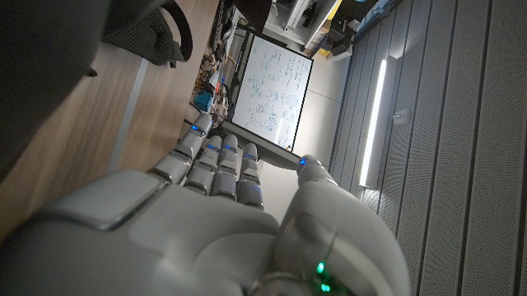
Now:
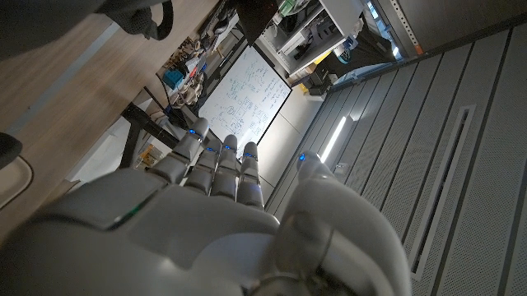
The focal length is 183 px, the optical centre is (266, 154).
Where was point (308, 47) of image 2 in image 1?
[315, 6]
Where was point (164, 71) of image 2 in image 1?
[194, 97]
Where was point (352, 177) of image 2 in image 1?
[419, 121]
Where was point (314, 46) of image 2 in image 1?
[321, 2]
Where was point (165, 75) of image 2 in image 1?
[196, 101]
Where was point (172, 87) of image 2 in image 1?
[205, 110]
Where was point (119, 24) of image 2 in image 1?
[147, 58]
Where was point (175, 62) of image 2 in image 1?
[201, 85]
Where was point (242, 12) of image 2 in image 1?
[241, 4]
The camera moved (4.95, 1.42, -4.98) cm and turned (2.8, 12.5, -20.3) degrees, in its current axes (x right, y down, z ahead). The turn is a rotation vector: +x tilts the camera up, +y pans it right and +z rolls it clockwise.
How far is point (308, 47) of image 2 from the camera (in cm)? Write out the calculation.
Match in image 1: (315, 6)
Lens distortion: small, but non-square pixels can throw off triangulation
Estimated depth ≈ 234.5 cm
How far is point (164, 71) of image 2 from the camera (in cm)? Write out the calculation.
Match in image 1: (194, 97)
Lens distortion: small, but non-square pixels can throw off triangulation
Estimated depth ≈ 69.6 cm
